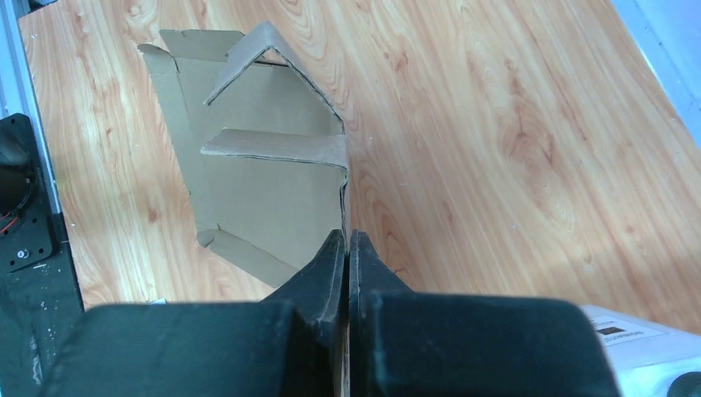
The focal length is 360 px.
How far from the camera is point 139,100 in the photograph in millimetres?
455

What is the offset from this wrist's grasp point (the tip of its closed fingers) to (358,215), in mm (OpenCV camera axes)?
(19, 3, 249)

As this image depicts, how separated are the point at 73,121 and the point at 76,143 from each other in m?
0.031

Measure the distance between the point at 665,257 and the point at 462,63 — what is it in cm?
28.9

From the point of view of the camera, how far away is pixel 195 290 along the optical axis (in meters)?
0.410

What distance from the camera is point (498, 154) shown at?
38.7cm

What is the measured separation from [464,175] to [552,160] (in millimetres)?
94

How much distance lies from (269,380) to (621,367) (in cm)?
26.3

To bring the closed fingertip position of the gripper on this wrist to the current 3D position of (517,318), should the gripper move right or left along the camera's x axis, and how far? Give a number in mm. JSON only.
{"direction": "right", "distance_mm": 22}

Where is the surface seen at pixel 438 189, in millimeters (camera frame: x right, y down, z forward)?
(101, -7, 391)

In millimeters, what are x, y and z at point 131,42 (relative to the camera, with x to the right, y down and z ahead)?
(-287, -205, 468)

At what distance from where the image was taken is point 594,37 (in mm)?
391

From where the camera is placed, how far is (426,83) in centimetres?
40.9

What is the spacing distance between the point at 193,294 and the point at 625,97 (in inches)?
20.75

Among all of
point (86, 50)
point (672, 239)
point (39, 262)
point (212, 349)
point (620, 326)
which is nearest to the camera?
point (212, 349)

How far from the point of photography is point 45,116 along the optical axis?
469mm

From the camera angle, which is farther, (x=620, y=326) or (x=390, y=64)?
(x=390, y=64)

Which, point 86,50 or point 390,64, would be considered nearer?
point 390,64

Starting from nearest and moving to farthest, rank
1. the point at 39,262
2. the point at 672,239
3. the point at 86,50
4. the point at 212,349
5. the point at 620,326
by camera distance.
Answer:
the point at 212,349
the point at 620,326
the point at 672,239
the point at 39,262
the point at 86,50

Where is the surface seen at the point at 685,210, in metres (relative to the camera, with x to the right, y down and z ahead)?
(0.342, 0.014, 0.355)

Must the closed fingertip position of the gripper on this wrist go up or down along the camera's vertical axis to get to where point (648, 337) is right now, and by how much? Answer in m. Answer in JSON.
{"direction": "down", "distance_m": 0.077}

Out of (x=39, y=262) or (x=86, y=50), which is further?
(x=86, y=50)

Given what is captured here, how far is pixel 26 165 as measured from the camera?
44.5 centimetres

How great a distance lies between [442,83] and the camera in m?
0.406

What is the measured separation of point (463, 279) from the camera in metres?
0.374

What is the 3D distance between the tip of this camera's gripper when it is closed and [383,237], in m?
0.248

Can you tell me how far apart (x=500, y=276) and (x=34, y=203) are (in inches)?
22.16
